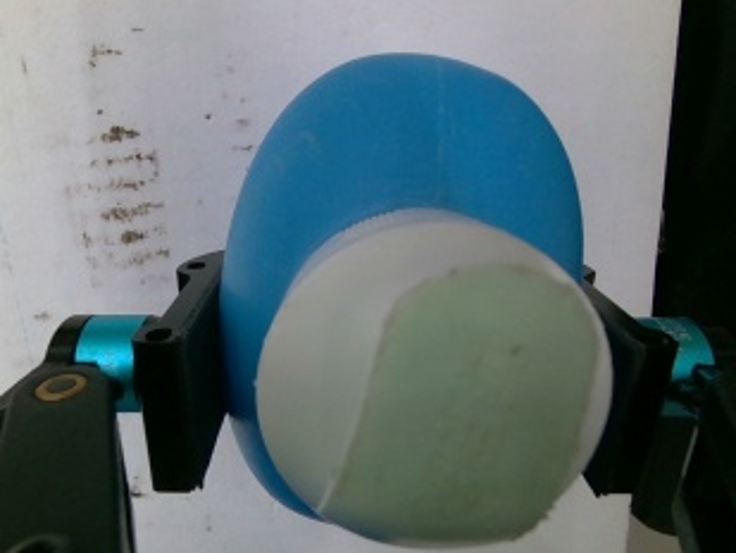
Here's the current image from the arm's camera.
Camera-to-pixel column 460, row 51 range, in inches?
8.7 inches

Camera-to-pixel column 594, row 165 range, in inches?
9.3 inches

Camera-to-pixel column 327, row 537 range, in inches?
10.7 inches

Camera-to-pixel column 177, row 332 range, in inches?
3.0 inches

